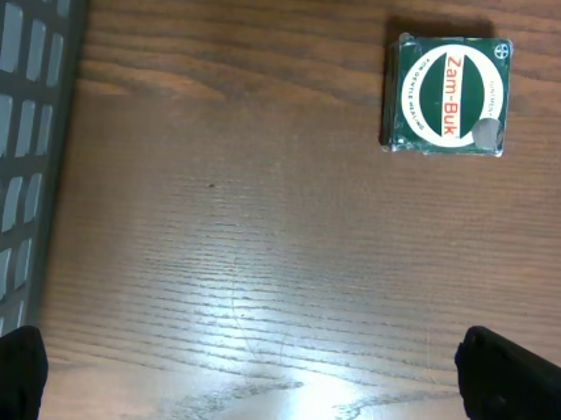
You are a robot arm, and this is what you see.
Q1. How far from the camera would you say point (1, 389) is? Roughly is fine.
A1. 0.08 meters

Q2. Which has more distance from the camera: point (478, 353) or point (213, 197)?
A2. Point (213, 197)

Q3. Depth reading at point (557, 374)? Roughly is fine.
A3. 0.08 meters

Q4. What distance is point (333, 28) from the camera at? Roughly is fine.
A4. 0.26 meters

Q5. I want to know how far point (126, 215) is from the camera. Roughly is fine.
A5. 0.27 meters

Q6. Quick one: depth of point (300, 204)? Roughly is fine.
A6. 0.27 meters

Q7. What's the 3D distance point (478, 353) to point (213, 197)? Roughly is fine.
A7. 0.20 meters

